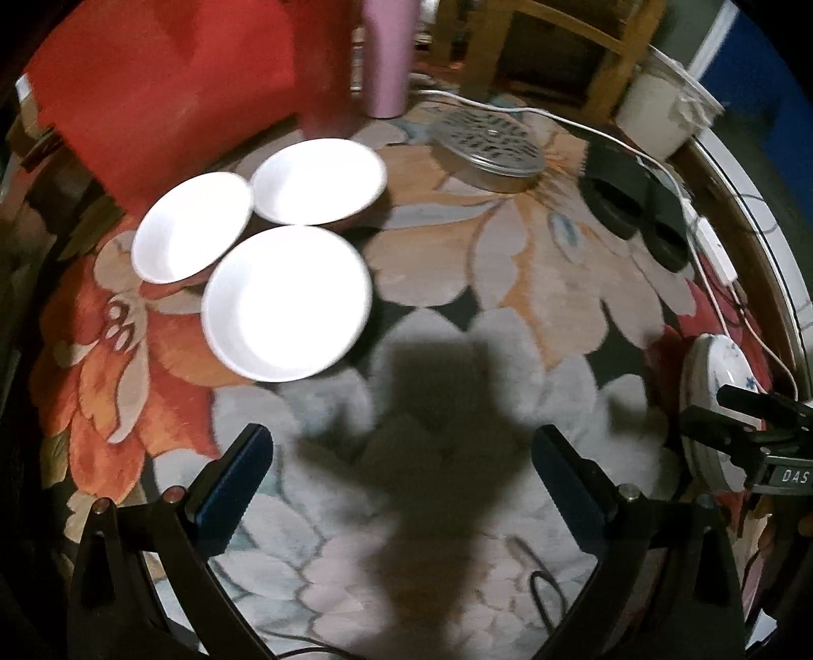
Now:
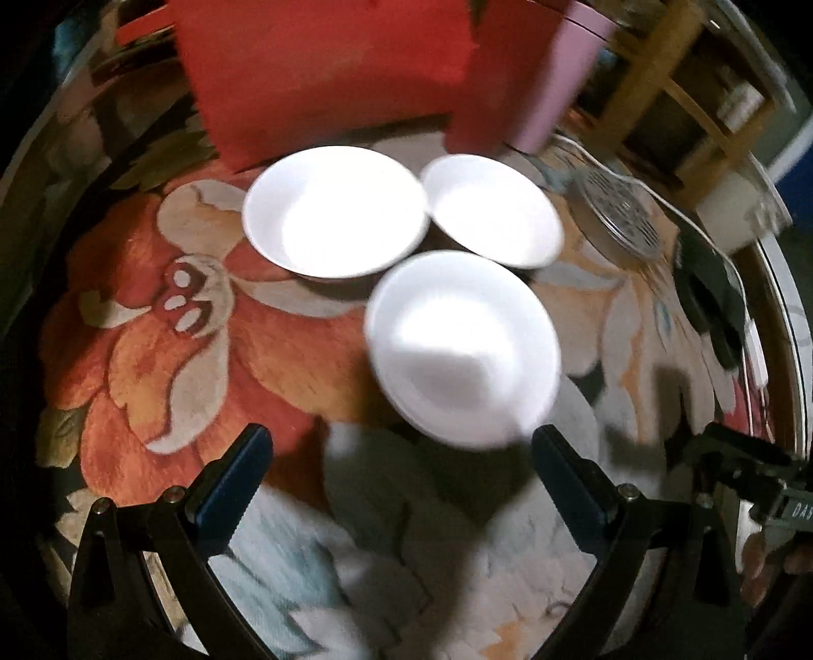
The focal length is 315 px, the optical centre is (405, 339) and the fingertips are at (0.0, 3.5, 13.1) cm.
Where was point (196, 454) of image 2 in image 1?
[137, 436]
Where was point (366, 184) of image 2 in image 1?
[214, 201]
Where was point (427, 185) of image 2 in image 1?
[256, 185]
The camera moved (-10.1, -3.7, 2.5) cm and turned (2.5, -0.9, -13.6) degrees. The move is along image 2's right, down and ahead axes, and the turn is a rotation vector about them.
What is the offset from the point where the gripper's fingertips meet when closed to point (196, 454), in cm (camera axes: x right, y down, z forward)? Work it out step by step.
Same point in image 1: (137, 436)
Lens distortion: too large to triangulate
Depth by eye ≈ 15.2 cm
Right of the camera ≈ -12.8 cm
Down from the camera ≈ 7.1 cm
From the fingertips = (right, down, depth) - fingertips = (-12.8, 7.1, 15.2) - (0.0, 3.5, 13.1) = (-12.8, 3.6, 2.1) cm
Between the fingers? no
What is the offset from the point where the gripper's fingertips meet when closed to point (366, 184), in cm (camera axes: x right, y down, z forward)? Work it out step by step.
Same point in image 1: (214, 201)
Lens distortion: too large to triangulate
Depth by eye ≈ 20.0 cm
Right of the camera ≈ -2.8 cm
Down from the camera ≈ -10.9 cm
From the fingertips = (right, down, depth) - fingertips = (-2.8, -10.9, 20.0) - (0.0, 3.5, 13.1) = (-2.8, -14.4, 6.9) cm
Between the fingers? no
